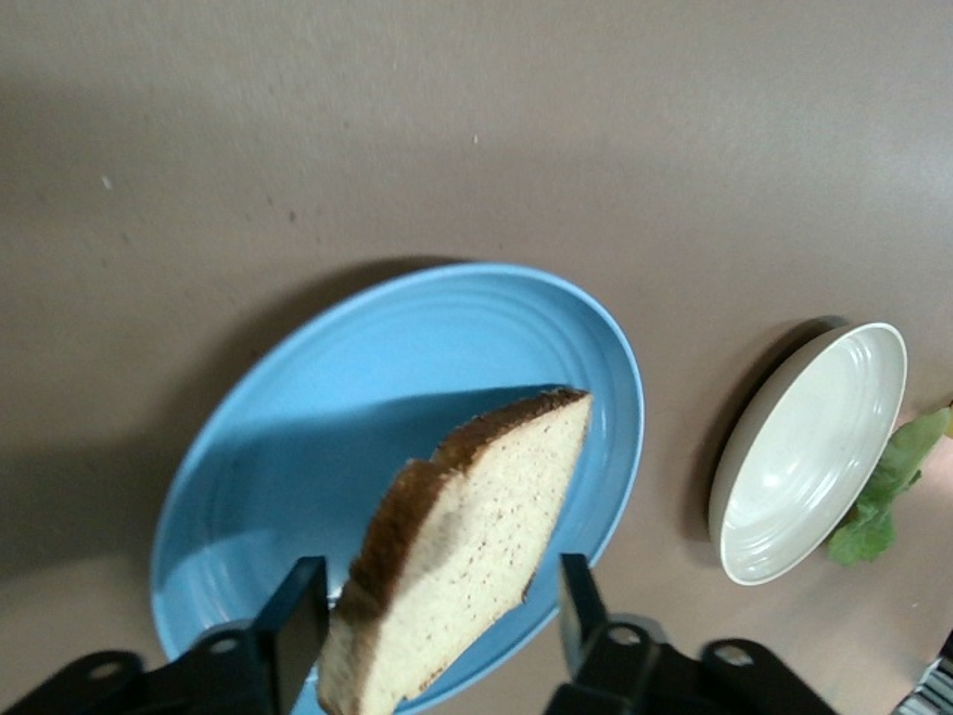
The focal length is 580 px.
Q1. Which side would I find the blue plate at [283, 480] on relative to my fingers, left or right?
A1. left

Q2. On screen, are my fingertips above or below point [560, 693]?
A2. above

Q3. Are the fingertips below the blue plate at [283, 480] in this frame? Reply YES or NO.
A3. YES

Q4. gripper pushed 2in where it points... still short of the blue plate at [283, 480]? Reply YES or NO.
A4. NO

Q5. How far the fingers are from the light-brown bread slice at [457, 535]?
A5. approx. 1.6cm

